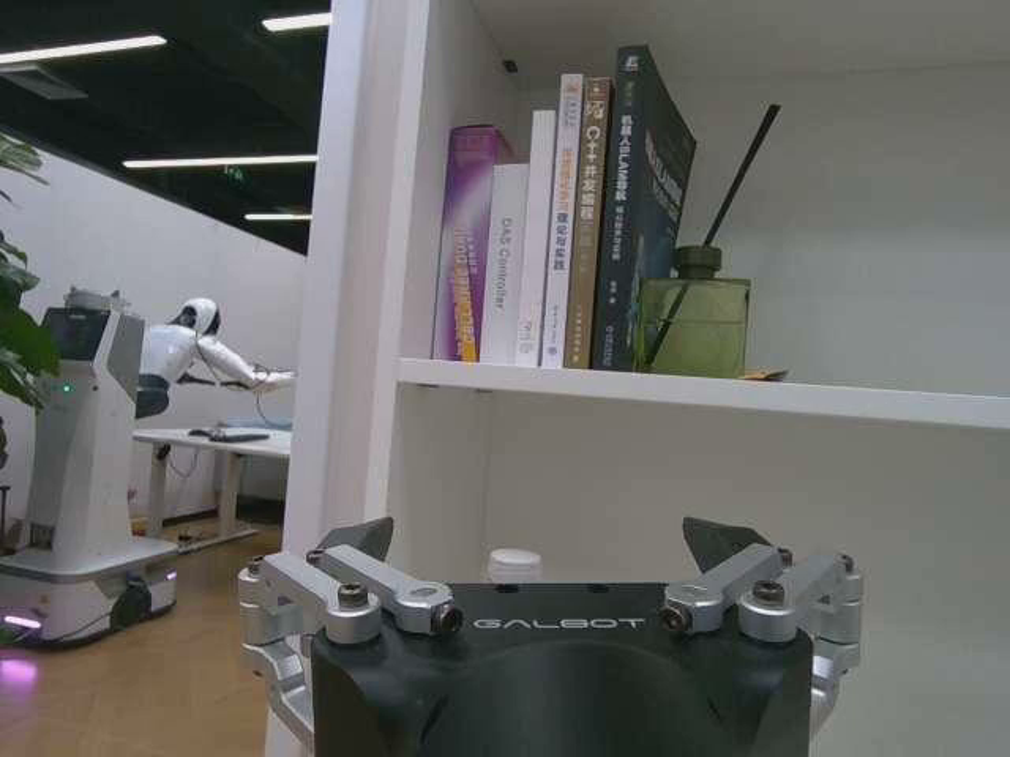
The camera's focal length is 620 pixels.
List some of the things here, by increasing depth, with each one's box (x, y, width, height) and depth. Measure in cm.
1. brown book: [563, 77, 49, 292], 48.7 cm
2. white book: [541, 74, 43, 293], 49.3 cm
3. white book: [516, 110, 41, 257], 49.7 cm
4. white book: [480, 164, 49, 200], 51.0 cm
5. dark blue book: [592, 46, 104, 325], 51.6 cm
6. green glass bottle: [636, 246, 115, 132], 51.7 cm
7. purple book: [432, 126, 81, 237], 52.2 cm
8. white desk: [133, 427, 159, 127], 311.9 cm

